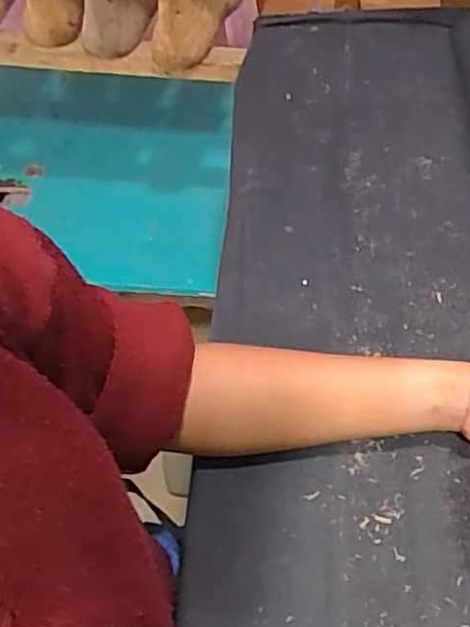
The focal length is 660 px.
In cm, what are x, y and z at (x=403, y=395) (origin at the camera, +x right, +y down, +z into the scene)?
(10.7, 5.2, 40.3)

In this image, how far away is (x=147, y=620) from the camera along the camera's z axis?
30.2 cm

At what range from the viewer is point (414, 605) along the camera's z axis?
0.38 metres

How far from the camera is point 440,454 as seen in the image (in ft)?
1.40

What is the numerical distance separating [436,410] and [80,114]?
0.90m

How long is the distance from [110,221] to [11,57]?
25.6 centimetres

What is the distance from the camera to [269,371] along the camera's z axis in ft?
1.39

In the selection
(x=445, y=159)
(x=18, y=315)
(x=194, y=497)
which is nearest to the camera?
(x=18, y=315)

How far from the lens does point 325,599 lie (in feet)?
1.28

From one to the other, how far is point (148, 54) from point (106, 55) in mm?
44

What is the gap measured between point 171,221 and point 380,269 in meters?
0.49

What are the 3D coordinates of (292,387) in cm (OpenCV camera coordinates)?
(3.8, 4.7, 41.8)

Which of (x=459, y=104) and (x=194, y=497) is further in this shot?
(x=459, y=104)

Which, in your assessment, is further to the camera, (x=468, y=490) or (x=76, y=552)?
(x=468, y=490)

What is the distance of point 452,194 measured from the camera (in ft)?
1.81

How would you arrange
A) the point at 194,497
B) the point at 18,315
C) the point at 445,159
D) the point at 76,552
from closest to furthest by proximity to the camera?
the point at 76,552, the point at 18,315, the point at 194,497, the point at 445,159

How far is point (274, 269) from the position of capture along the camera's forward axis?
53.1 centimetres

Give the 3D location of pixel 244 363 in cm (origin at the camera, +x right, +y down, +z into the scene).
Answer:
(0.9, 3.2, 42.7)

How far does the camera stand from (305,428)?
0.42m

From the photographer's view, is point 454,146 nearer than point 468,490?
No

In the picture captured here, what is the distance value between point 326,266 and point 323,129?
165 millimetres

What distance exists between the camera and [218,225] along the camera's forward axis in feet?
3.10

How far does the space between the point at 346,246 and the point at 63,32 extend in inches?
17.11
